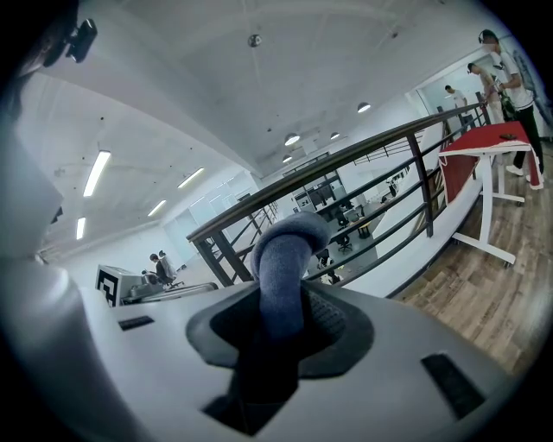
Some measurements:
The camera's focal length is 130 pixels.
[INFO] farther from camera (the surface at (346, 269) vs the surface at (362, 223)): surface at (346, 269)
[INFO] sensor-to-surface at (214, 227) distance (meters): 0.70
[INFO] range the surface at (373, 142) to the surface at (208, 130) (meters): 1.98
